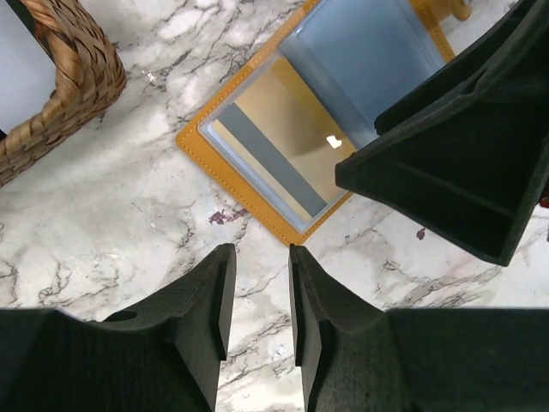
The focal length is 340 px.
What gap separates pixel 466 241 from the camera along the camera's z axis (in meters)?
0.129

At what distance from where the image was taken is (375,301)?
0.870 feet

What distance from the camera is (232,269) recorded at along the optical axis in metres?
0.130

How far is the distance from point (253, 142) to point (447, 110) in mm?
108

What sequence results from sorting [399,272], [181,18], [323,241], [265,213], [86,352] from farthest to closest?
[399,272]
[323,241]
[265,213]
[181,18]
[86,352]

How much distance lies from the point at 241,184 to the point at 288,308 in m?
0.103

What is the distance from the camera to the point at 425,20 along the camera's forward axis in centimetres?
19.7

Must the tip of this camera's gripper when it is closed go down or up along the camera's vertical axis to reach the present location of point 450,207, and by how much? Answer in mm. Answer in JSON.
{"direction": "up", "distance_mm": 20}

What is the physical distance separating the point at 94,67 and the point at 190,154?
0.245 feet

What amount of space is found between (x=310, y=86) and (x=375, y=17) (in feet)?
0.171

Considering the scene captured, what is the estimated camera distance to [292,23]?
183 millimetres

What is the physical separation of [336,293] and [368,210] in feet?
0.508

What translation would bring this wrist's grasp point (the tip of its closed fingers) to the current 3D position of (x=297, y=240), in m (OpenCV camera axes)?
(0.020, 0.002, 0.078)

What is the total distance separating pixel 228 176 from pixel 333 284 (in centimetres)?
12.0

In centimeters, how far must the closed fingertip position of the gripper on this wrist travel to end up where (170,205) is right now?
8.2

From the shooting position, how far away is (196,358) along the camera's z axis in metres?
0.072

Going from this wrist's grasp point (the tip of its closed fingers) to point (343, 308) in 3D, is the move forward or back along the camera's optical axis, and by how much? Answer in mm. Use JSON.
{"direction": "back", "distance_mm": 72}

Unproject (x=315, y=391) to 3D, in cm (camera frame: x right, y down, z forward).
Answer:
(0.7, 3.6, 6.6)

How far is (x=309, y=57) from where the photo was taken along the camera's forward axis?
0.183 m

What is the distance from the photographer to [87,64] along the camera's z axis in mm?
112

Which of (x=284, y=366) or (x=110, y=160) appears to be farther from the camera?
(x=284, y=366)

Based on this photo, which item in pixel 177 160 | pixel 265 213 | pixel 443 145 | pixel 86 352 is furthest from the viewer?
pixel 265 213

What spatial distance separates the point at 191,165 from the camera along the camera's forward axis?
0.197 metres

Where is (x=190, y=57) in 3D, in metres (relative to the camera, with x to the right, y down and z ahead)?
(-0.047, -0.082, 0.178)

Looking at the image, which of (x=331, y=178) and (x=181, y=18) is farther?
(x=331, y=178)

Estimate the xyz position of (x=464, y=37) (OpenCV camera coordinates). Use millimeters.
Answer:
(117, -108, 208)

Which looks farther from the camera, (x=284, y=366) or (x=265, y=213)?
(x=284, y=366)
